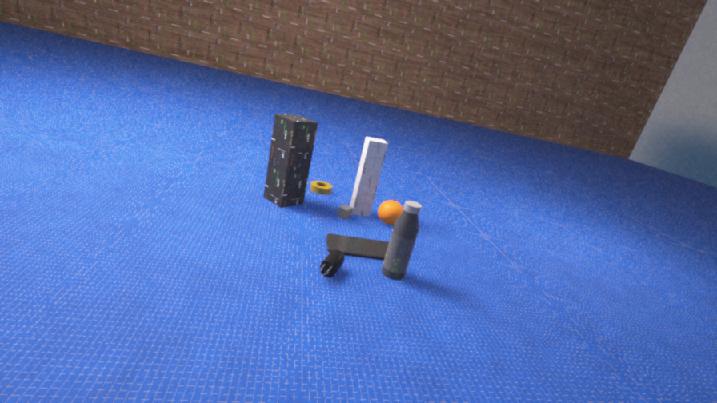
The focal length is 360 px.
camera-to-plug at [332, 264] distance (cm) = 61.6
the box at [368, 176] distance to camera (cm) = 88.4
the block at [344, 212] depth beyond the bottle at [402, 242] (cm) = 22.9
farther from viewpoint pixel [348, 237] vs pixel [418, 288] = pixel [348, 237]
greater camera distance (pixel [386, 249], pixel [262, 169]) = pixel [262, 169]
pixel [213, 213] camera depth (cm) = 75.3
